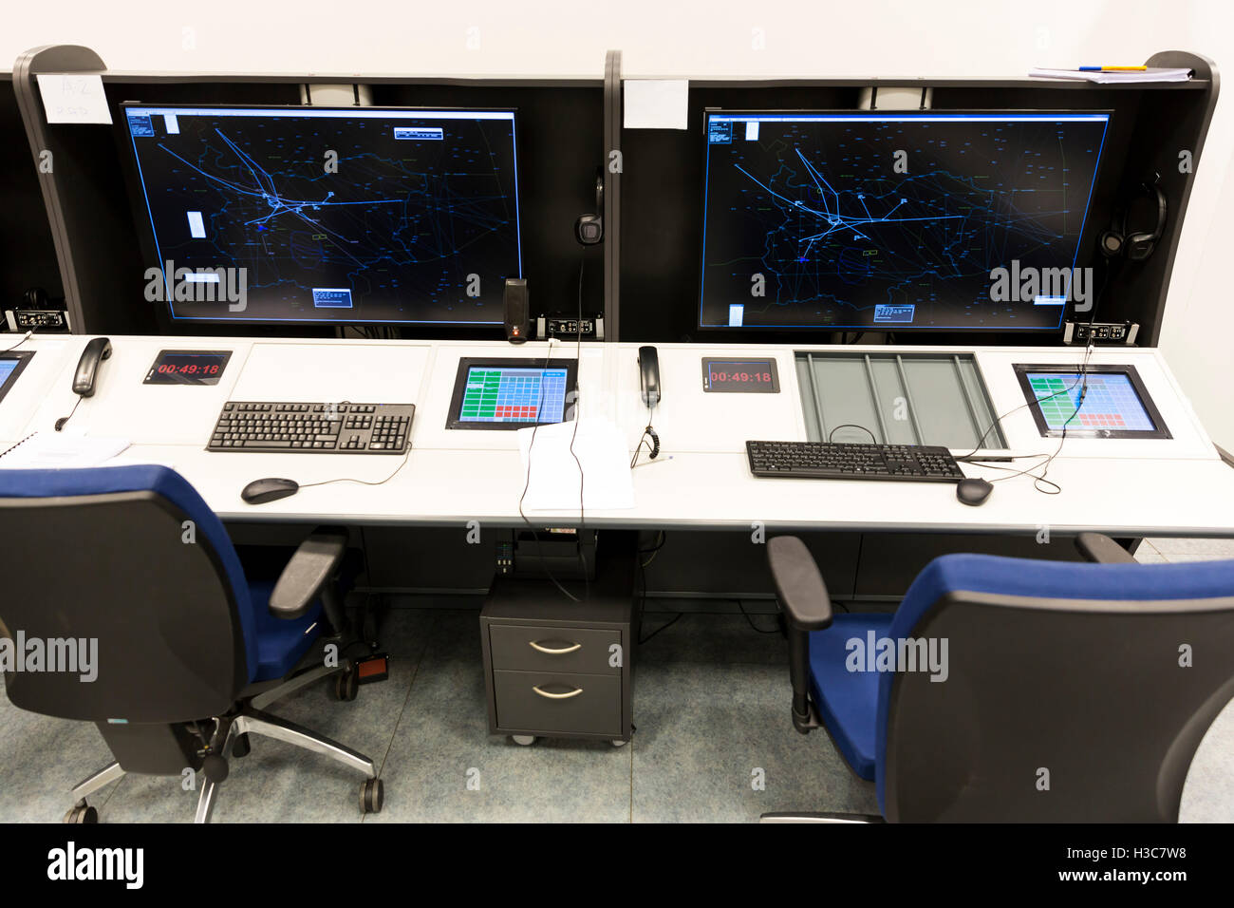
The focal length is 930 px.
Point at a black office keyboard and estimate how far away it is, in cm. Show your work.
Pixel: (851, 461)
Opposite edges: (748, 456), (958, 466)
Size in the image = sqrt((958 - 748)**2 + (466 - 456)**2) = 210 px
True size ~ 45.3 cm
Distance from the camera = focal length * true size / size in the image = 930 * 45.3 / 210 = 200.6 cm
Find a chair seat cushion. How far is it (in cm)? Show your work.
Pixel: (848, 687)
Opposite edges: (843, 614), (858, 775)
Size in the image = sqrt((858 - 843)**2 + (775 - 614)**2) = 162 px
True size ~ 30.4 cm
Distance from the camera = focal length * true size / size in the image = 930 * 30.4 / 162 = 174.5 cm
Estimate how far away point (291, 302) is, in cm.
234.0
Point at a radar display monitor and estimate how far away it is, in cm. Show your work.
Pixel: (895, 217)
Opposite edges: (702, 229), (1087, 210)
Size in the image = sqrt((1087 - 702)**2 + (229 - 210)**2) = 385 px
True size ~ 91.6 cm
Distance from the camera = focal length * true size / size in the image = 930 * 91.6 / 385 = 221.3 cm
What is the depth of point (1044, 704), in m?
1.359
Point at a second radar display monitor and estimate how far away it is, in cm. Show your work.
Pixel: (327, 212)
Opposite edges: (142, 200), (516, 222)
Size in the image = sqrt((516 - 142)**2 + (222 - 200)**2) = 375 px
True size ~ 89.7 cm
Distance from the camera = focal length * true size / size in the image = 930 * 89.7 / 375 = 222.5 cm
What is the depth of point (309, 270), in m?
2.304
